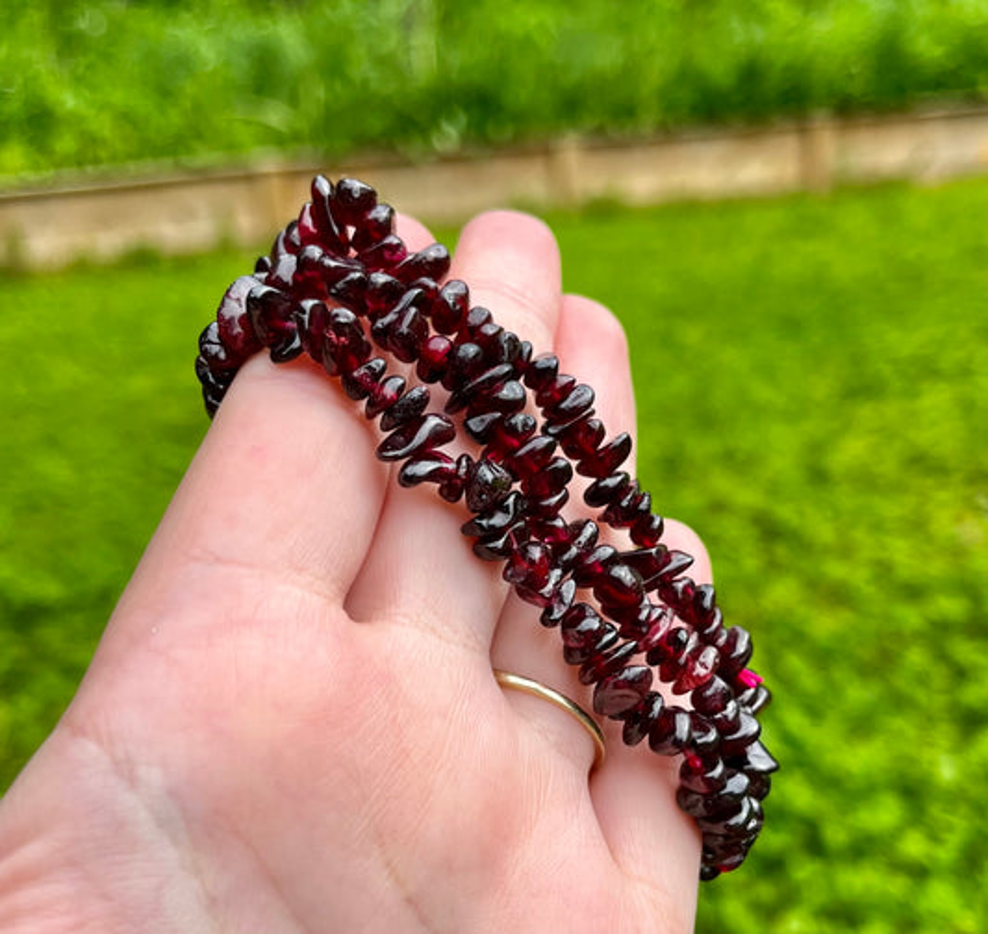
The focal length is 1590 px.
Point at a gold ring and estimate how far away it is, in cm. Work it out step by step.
Location: (560, 705)
Opposite edges: (494, 669), (607, 749)
Size in pixels = √((607 − 494)² + (749 − 669)²) = 138 px
Physical size ≈ 1.9 cm
Distance = focal length × physical size / size in pixels = 1590 × 1.9 / 138 = 21.9 cm
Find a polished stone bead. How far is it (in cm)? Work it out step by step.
Location: (238, 321)
Opposite edges: (238, 280), (238, 366)
Size in pixels = 366 − 280 = 86 px
Physical size ≈ 1.1 cm
Distance = focal length × physical size / size in pixels = 1590 × 1.1 / 86 = 20.3 cm
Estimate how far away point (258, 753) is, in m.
0.179
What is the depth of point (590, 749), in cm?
21.8
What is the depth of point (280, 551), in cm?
18.6
